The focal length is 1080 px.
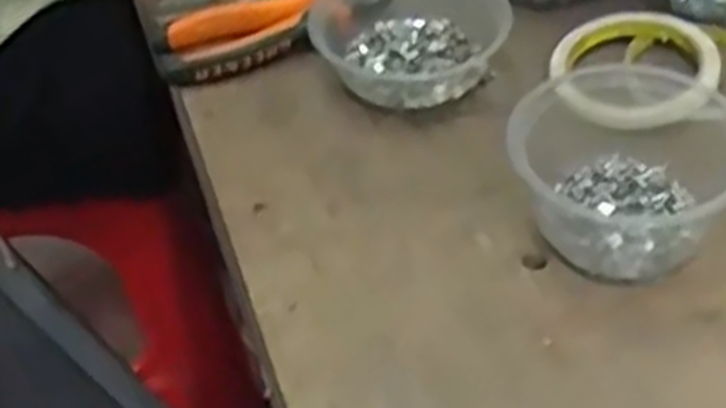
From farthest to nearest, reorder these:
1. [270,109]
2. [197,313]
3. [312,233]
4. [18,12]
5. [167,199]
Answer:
[197,313]
[167,199]
[18,12]
[270,109]
[312,233]

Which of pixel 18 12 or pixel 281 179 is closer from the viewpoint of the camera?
pixel 281 179

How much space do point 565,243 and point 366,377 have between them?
0.116 metres

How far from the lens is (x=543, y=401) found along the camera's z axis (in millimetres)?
467

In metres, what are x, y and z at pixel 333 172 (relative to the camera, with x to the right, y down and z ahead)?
(-0.015, -0.016, 0.569)

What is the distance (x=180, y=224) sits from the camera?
3.453 ft

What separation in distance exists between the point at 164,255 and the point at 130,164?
0.408 ft

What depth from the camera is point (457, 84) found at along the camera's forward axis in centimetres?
59.4

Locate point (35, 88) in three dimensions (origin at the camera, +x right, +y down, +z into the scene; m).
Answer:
(-0.261, -0.093, 0.886)

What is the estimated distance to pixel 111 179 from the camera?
987 mm

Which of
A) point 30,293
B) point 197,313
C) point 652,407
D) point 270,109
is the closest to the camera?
point 652,407

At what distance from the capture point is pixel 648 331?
1.607 ft

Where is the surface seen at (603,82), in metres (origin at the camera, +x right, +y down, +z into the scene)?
(0.127, -0.064, 0.560)

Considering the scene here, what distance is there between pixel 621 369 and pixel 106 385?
46.8cm

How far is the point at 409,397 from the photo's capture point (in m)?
0.476

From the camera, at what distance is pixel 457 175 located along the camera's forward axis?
0.566m

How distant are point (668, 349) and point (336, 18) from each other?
27.7 cm

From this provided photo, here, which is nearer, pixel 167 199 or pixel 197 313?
pixel 167 199

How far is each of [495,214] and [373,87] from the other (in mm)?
110

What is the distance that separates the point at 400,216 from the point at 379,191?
0.021 m

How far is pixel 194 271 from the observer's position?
1.103 meters

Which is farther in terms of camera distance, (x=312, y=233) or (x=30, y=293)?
(x=30, y=293)

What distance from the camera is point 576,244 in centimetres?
51.4
